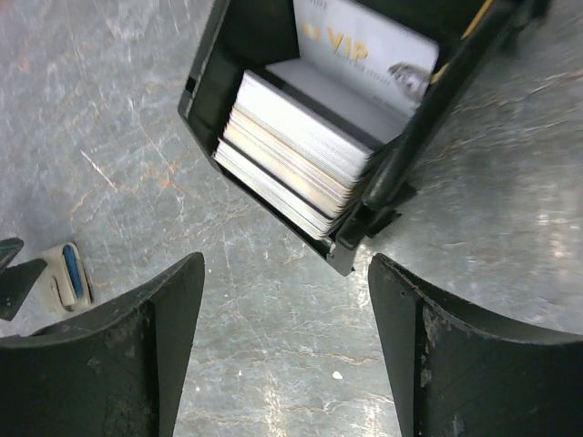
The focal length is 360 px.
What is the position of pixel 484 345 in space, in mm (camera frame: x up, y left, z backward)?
(-23, -35, -64)

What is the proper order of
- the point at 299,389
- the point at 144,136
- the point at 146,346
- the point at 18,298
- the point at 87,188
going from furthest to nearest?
1. the point at 18,298
2. the point at 87,188
3. the point at 144,136
4. the point at 299,389
5. the point at 146,346

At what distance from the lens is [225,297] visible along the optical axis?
31.1 cm

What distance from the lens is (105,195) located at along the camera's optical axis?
374mm

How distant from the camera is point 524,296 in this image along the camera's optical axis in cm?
19.3

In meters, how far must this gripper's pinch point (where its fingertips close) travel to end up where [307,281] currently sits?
0.119

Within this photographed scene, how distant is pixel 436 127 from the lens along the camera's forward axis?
0.430 feet

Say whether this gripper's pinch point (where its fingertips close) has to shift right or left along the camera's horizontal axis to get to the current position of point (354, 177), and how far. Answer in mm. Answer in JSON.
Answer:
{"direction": "right", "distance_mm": 34}

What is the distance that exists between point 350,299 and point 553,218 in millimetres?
127

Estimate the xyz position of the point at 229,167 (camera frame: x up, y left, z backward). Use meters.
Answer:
(0.031, 0.036, -0.211)

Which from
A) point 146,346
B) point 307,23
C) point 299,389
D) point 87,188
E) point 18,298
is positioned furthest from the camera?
point 18,298

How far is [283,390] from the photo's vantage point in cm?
29.6

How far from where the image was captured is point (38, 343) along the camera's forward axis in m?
0.062

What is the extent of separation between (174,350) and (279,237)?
16.2 centimetres

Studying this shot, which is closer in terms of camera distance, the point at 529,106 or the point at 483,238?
the point at 529,106

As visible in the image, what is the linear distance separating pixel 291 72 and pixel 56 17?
0.309 m

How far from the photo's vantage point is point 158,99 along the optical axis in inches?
12.07

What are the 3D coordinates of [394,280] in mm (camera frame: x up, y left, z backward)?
(-20, -34, -115)

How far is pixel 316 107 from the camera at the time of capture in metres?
0.184

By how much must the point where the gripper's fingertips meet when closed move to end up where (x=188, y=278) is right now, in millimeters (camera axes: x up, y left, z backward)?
(-3, 34, 21)

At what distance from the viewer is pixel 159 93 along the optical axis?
305 mm

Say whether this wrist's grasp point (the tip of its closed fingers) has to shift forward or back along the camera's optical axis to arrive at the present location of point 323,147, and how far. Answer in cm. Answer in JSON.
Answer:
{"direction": "forward", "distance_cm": 2.8}

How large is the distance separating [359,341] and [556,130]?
6.77 inches

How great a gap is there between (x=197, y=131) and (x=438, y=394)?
17.6 cm

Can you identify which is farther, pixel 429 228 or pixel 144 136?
pixel 144 136

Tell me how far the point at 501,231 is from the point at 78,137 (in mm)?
400
